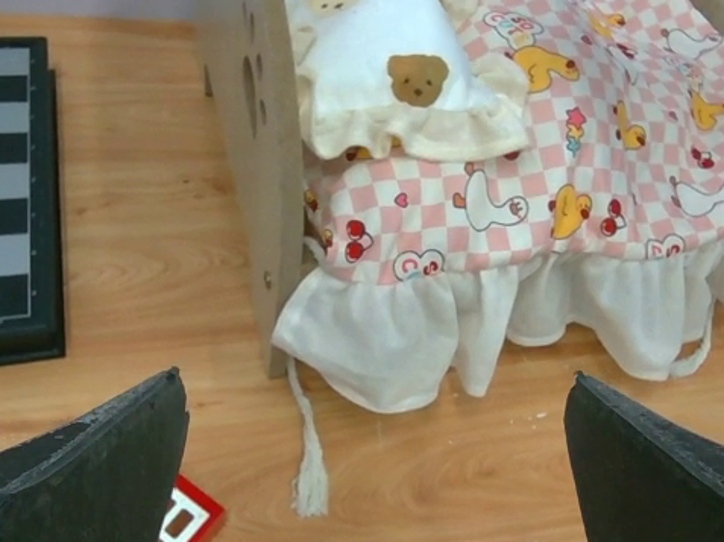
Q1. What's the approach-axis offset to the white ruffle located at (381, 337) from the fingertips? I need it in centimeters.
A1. approximately 15.9 centimeters

